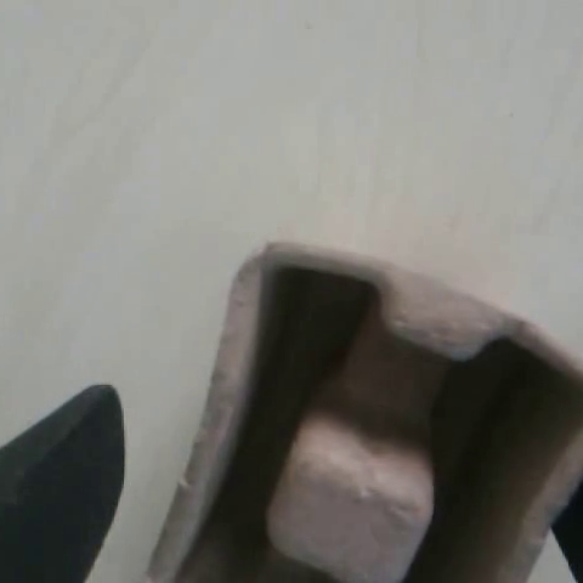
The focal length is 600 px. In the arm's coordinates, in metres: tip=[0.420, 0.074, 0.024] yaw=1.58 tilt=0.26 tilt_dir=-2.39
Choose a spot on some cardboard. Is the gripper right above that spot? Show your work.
Cardboard: pixel (360, 402)
Spot straight below the gripper: (330, 425)
Error right in the picture ≈ 0.005 m
Error up in the picture ≈ 0.005 m
Picture right, in the arm's axes = (cos(yaw), sin(yaw)) = (cos(1.58), sin(1.58)) = (-0.009, 1.000)
Picture up, in the arm's axes = (-sin(yaw), cos(yaw)) = (-1.000, -0.009)
Move = error right × picture right + error up × picture up = 0.005 × (-0.009, 1.000) + 0.005 × (-1.000, -0.009) = (-0.005, 0.005) m
Goal = tip + move = (0.420, 0.074) + (-0.005, 0.005) = (0.415, 0.079) m
Length of the move = √((-0.005)² + 0.005²) = 0.007 m
Lined up (within 0.02 m)? 0.007 < 0.02, so yes
